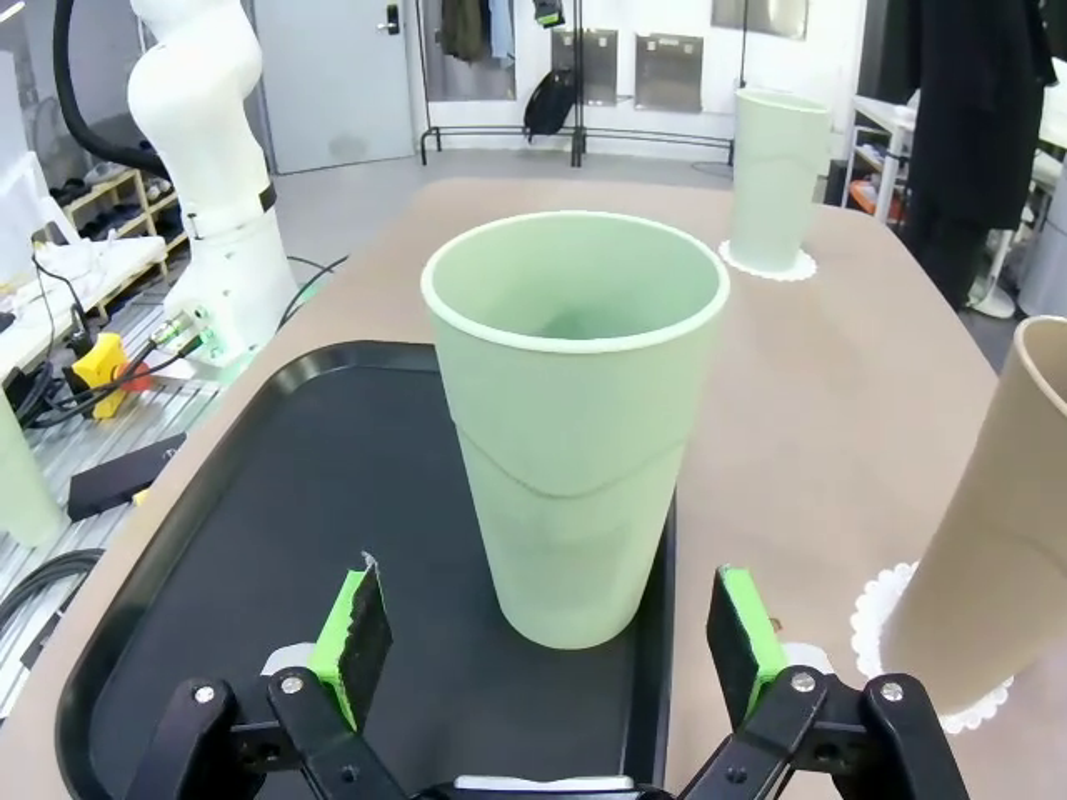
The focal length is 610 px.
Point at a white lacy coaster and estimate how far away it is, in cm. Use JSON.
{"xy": [879, 599], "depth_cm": 25.2}
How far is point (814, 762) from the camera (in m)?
0.087
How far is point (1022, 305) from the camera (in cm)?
214.5
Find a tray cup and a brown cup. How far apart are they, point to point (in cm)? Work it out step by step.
Tray cup: at (576, 317), depth ≈ 21.9 cm
Brown cup: at (979, 612), depth ≈ 16.4 cm
Difference across the image ≈ 17.6 cm
Depth difference = 21.9 − 16.4 = 5.5 cm
Total distance = √(difference across the image² + depth difference²) = √(17.6² + 5.5²) = 18.4 cm
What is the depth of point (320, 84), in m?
3.442
